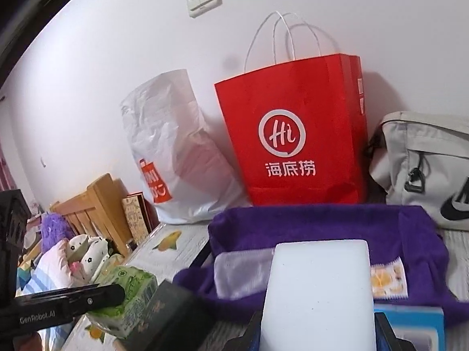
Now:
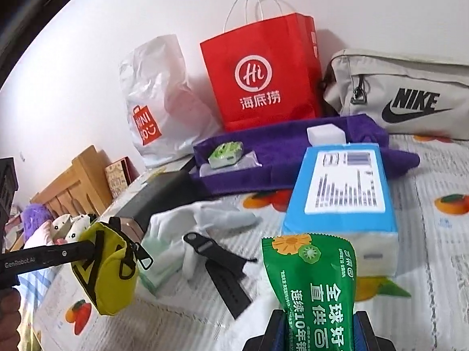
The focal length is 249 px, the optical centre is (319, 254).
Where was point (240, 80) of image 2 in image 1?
[265, 140]
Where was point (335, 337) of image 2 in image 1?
out of view
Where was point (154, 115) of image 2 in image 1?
[162, 175]
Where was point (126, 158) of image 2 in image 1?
[142, 195]
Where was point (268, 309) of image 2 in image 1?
out of view
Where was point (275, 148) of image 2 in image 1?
hidden
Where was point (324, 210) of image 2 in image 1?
out of view
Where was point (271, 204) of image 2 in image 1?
out of view
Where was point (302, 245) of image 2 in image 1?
out of view
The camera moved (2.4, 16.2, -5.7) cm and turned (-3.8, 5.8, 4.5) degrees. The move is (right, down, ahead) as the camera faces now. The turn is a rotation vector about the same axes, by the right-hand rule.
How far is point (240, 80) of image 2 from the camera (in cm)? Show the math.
Match in image 1: (265, 140)
Lens distortion: too large to triangulate
Depth ≈ 41.5 cm
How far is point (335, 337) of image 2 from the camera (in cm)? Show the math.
Match in image 1: out of view, so can't triangulate
Depth ≈ 11.0 cm
